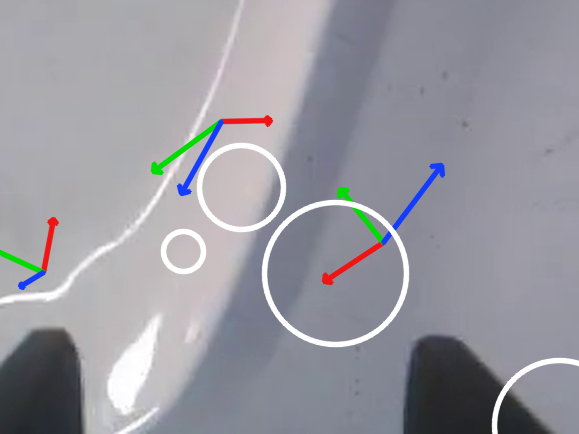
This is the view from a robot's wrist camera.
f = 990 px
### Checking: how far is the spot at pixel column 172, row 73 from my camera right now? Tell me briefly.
It's about 0.250 metres away.

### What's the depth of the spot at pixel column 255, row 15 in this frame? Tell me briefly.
Its depth is about 0.247 metres.

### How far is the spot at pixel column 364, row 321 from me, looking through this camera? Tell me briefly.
It's about 0.258 metres away.

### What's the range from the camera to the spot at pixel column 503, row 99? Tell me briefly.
Looks like 0.247 metres.

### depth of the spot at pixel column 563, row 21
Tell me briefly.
0.244 metres, roughly.

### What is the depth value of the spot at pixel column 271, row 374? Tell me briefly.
Maybe 0.262 metres.

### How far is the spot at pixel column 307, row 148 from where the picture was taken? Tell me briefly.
Depth: 0.252 metres.

